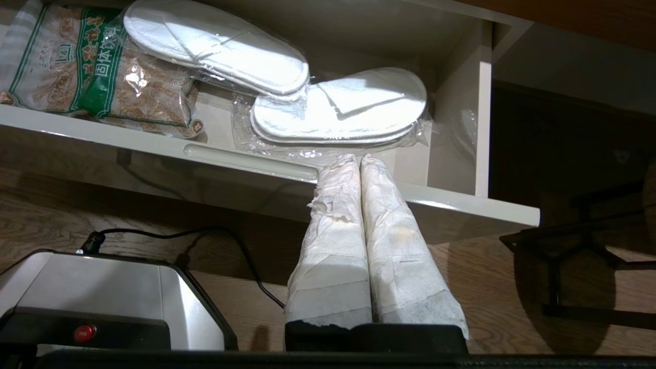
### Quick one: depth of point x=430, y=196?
31.4 centimetres.

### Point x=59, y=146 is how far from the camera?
31.7 centimetres.

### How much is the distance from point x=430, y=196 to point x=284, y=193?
14.9 centimetres.

